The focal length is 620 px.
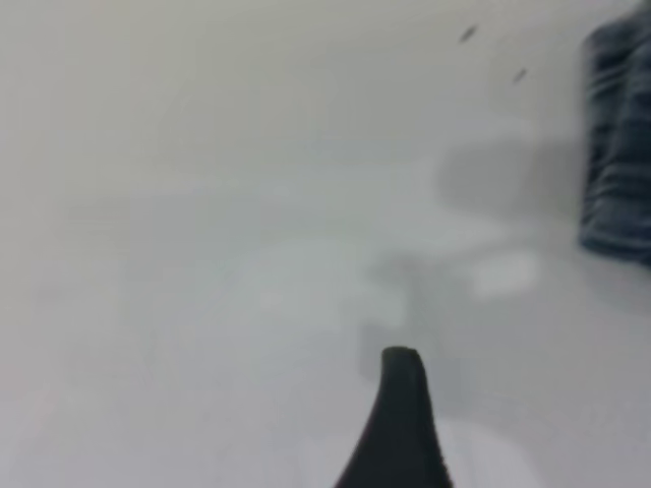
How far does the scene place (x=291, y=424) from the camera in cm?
21.7

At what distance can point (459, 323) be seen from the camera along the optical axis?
0.206 metres

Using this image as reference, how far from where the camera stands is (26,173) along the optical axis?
0.840 ft

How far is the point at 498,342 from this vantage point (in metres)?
0.203

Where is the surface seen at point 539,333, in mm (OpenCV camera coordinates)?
(66, 27, 200)

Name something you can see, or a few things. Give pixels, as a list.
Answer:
- waistband (618, 142)

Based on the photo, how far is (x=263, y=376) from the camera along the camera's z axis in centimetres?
22.1

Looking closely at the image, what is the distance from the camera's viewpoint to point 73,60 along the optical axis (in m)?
0.258

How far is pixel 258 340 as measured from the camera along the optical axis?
223mm

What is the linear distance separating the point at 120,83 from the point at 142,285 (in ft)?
0.269

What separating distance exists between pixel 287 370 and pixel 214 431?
0.035m

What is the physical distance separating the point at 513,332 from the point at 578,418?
0.105ft

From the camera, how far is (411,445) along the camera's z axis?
90 millimetres

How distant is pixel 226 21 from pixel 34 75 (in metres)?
0.086

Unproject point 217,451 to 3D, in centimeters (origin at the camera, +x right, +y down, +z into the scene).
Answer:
(-4.1, 7.1, 22.2)
